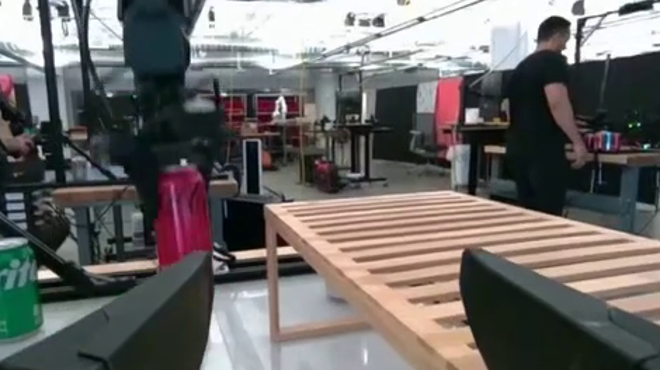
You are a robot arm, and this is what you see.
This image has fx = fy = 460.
1. Estimate the left/right move needed to align the gripper with the red cola can at pixel column 184, row 217. Give it in inches. A rough figure will do. Number only. Count right as positive.
-5
2. Say the depth of the red cola can at pixel column 184, row 217. Give it in inches. A rough figure will do. Number only.
21
